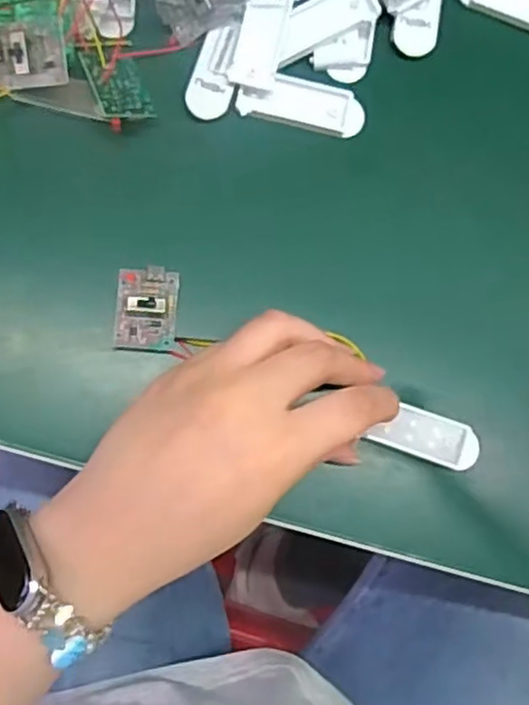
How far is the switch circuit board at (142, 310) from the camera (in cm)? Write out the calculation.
Edges: (146, 267), (146, 352)
Real size ~ 3.6 cm
Size in pixels = 352 - 267 = 85 px
Focal length ~ 700 px
Distance = focal length * real size / size in pixels = 700 * 3.6 / 85 = 29.6 cm
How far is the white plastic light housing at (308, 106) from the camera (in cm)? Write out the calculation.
Edges: (237, 90), (365, 119)
Real size ~ 5.9 cm
Size in pixels = sqrt((365 - 237)**2 + (119 - 90)**2) = 131 px
Distance = focal length * real size / size in pixels = 700 * 5.9 / 131 = 31.5 cm
